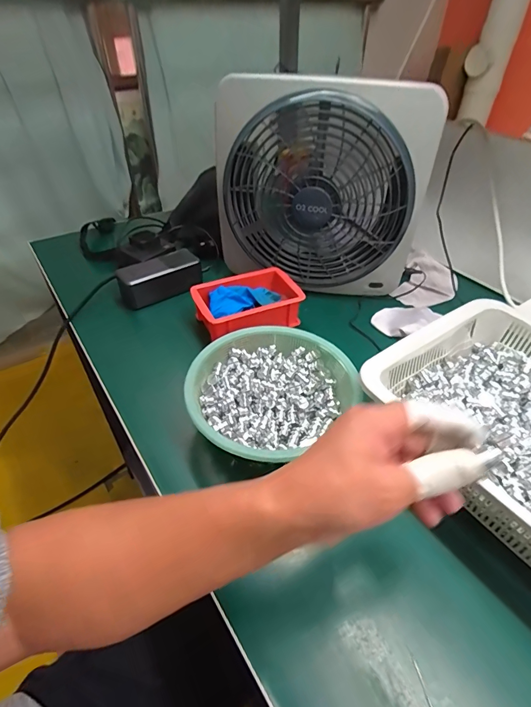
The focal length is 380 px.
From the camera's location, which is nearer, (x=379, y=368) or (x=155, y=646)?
(x=379, y=368)

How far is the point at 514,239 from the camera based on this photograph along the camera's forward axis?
0.67 m

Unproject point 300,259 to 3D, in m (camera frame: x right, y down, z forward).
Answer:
(0.057, -0.153, 0.624)

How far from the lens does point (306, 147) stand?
524 millimetres

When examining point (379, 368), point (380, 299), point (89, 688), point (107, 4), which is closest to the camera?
point (379, 368)

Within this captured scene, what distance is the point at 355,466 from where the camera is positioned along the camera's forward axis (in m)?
0.23

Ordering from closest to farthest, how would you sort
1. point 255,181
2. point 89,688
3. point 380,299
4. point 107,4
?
point 89,688, point 255,181, point 380,299, point 107,4

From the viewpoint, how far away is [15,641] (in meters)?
0.27

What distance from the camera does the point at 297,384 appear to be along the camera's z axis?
46.5cm

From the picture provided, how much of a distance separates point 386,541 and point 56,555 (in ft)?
1.05

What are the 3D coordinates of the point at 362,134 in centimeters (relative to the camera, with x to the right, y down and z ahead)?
(13.0, -29.2, 51.1)

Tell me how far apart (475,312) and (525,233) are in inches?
12.71

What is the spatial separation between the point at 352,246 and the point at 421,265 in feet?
0.61

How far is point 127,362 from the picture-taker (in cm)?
66.4

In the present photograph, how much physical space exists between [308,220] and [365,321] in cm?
17.5

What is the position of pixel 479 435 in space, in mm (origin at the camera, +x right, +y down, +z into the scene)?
(142, 55, 255)

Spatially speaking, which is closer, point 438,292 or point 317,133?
point 317,133

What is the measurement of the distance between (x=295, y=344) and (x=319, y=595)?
0.29m

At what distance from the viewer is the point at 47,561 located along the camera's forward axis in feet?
0.86

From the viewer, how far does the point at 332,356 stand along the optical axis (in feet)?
1.54

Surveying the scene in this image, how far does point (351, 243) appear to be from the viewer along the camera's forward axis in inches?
23.16

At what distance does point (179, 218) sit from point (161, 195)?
1.11 m

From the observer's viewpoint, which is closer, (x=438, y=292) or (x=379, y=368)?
(x=379, y=368)
